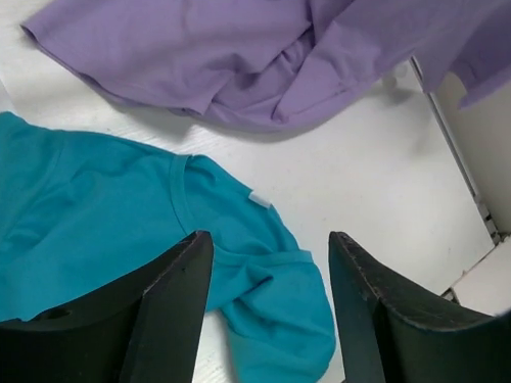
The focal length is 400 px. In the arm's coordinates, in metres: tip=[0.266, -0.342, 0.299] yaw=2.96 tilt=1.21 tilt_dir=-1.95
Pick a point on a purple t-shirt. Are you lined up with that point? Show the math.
Purple t-shirt: pixel (245, 36)
Going straight down, the gripper lands at: (145, 280)
Error right in the image ≈ 0.080 m
Error up in the image ≈ 0.278 m
Image right, in the arm's axes = (cos(yaw), sin(yaw)) = (cos(2.96), sin(2.96)) = (-0.984, 0.181)
Image up, in the arm's axes = (-sin(yaw), cos(yaw)) = (-0.181, -0.984)
Move = error right × image right + error up × image up = 0.080 × (-0.984, 0.181) + 0.278 × (-0.181, -0.984) = (-0.129, -0.259) m
Target = tip + move = (0.266, -0.342) + (-0.129, -0.259) = (0.137, -0.601) m
Length of the move = √((-0.129)² + (-0.259)²) = 0.289 m
Lined up (within 0.02 m)? 0.289 ≥ 0.02, so no
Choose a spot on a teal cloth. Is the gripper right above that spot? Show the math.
Teal cloth: pixel (61, 211)
Going straight down, the gripper lands at: (145, 280)
Error right in the image ≈ -0.080 m
Error up in the image ≈ 0.053 m
Image right, in the arm's axes = (cos(yaw), sin(yaw)) = (cos(2.96), sin(2.96)) = (-0.984, 0.181)
Image up, in the arm's axes = (-sin(yaw), cos(yaw)) = (-0.181, -0.984)
Move = error right × image right + error up × image up = -0.080 × (-0.984, 0.181) + 0.053 × (-0.181, -0.984) = (0.069, -0.067) m
Target = tip + move = (0.266, -0.342) + (0.069, -0.067) = (0.335, -0.409) m
Length of the move = √(0.069² + (-0.067)²) = 0.096 m
Lined up (within 0.02 m)? 0.096 ≥ 0.02, so no
